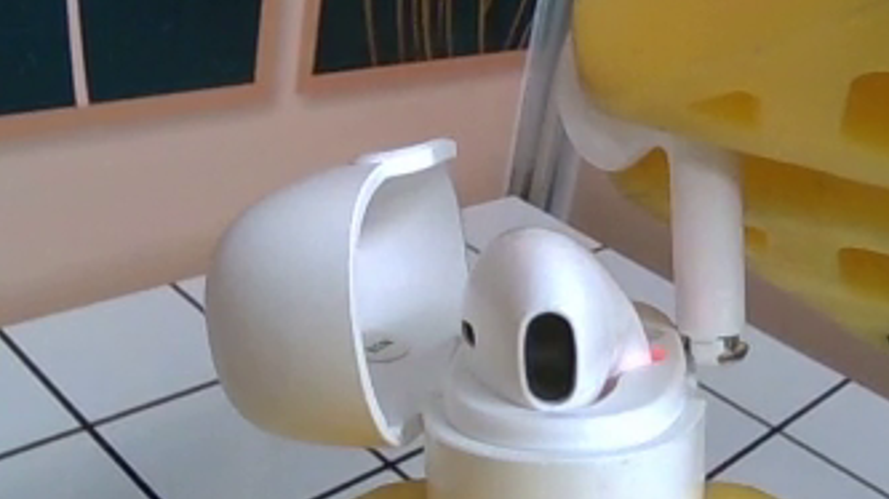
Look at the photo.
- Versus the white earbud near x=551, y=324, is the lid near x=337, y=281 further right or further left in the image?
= left
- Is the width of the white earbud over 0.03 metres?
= No
